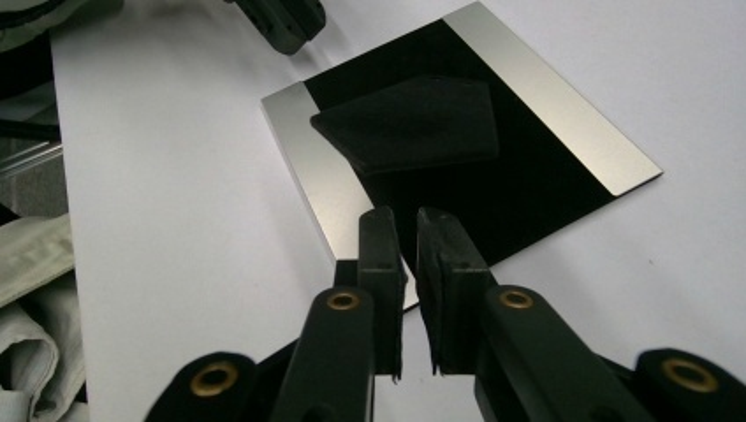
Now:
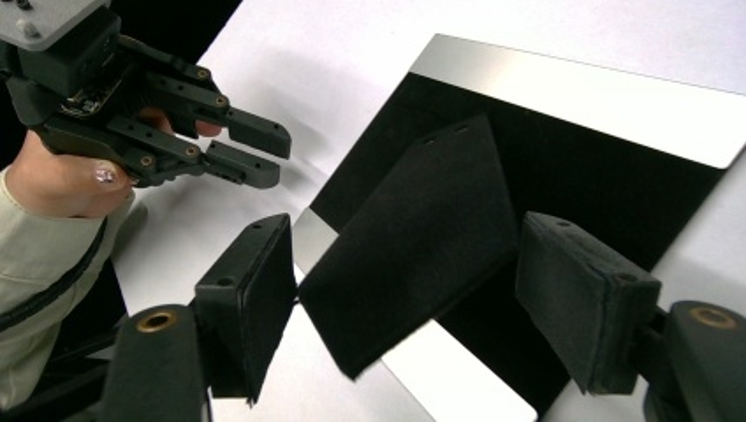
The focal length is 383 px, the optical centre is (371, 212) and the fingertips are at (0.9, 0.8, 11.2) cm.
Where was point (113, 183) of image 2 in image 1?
out of view
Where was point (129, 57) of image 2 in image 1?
out of view
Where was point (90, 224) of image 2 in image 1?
out of view
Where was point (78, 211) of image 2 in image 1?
out of view
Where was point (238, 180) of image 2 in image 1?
[263, 29]
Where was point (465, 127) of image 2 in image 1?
[469, 84]
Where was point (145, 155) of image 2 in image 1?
out of view
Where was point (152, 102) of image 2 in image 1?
out of view
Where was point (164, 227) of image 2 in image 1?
[139, 29]
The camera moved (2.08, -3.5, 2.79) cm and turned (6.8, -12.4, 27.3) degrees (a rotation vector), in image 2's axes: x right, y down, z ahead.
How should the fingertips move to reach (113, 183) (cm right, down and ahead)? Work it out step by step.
Match in image 1: out of view, so can't triangulate
Depth by eye ≈ 21.6 cm
Right of the camera ≈ -14.7 cm
Down from the camera ≈ -1.6 cm
From the fingertips = (right, down, depth) − fingertips = (-14.7, -1.6, 21.6) − (0.9, 0.8, 11.2) = (-15.6, -2.4, 10.4) cm
Would the fingertips close on that exact spot? no
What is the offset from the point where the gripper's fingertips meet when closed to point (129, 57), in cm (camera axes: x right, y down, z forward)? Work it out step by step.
Match in image 1: out of view, so can't triangulate
Depth by eye ≈ 22.0 cm
Right of the camera ≈ -14.1 cm
Down from the camera ≈ -9.0 cm
From the fingertips = (right, down, depth) − fingertips = (-14.1, -9.0, 22.0) − (0.9, 0.8, 11.2) = (-15.0, -9.8, 10.8) cm
Would the fingertips close on that exact spot? no
